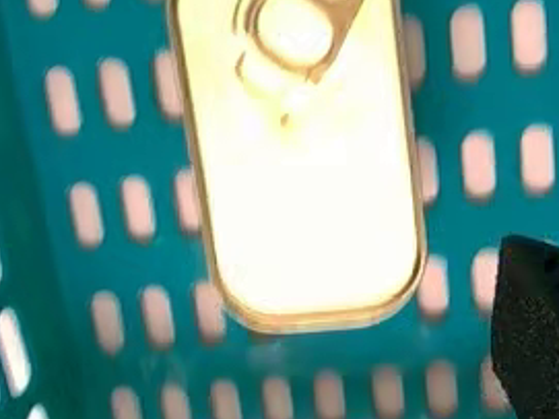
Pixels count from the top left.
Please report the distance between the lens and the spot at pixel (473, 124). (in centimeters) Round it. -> ~25 centimeters
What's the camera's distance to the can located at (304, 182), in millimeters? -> ~208 millimeters
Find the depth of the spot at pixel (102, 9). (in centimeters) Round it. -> ~26 centimeters
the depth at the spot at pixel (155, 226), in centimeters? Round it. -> ~27 centimeters
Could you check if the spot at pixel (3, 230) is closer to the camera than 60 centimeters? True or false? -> True
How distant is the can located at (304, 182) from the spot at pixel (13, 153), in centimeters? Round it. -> ~10 centimeters
